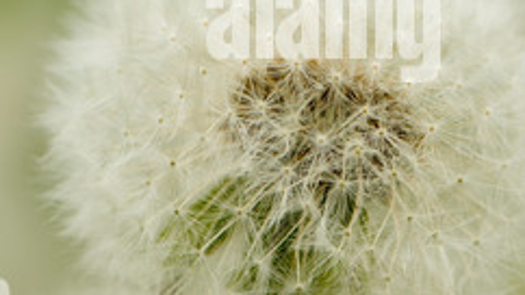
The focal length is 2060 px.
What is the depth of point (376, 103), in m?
0.174
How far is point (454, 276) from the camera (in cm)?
17.8
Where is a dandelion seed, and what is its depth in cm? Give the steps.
Pixel: (311, 150)
Edge pixels: (77, 16), (523, 276)
Size in the image = √((523 − 77)² + (276 − 16)²) = 516 px
Actual size ≈ 4.4 cm
Distance from the camera = focal length × actual size / size in the image = 2060 × 4.4 / 516 = 17.6 cm
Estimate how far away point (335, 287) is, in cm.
17.0
